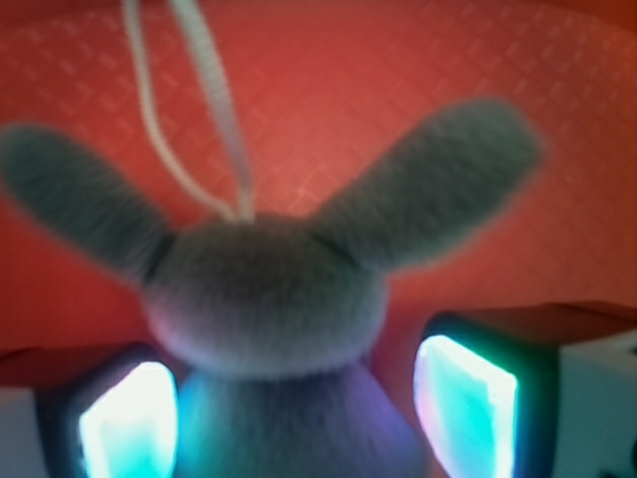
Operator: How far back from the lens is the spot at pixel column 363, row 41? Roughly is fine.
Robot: About 10 cm.
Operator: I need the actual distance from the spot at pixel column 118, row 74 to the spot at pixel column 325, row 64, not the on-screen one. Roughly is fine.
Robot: About 6 cm.
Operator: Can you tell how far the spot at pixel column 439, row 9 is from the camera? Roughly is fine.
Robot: About 10 cm.
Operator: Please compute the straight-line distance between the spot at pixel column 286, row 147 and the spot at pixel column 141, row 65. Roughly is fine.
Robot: About 5 cm.
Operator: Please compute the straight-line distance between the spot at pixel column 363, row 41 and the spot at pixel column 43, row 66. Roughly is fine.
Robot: About 9 cm.
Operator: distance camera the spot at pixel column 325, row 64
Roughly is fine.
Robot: About 10 cm.
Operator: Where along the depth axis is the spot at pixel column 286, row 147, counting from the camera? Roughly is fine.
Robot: About 9 cm.
